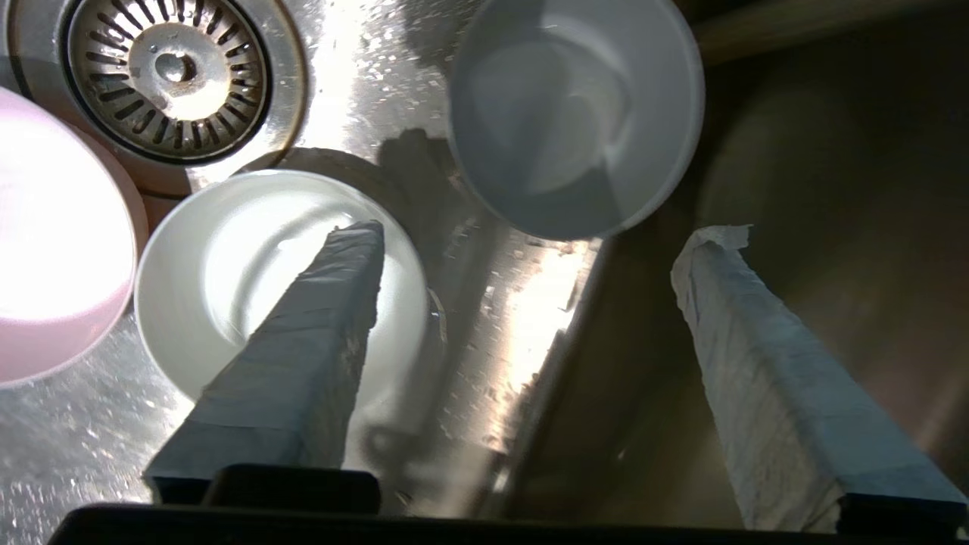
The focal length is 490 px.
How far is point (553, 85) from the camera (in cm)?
26.5
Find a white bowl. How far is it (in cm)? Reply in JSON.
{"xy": [228, 266], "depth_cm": 24.8}
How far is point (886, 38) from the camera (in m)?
0.164
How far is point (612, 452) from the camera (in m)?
0.248
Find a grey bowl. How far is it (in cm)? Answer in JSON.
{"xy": [575, 113], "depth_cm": 27.1}
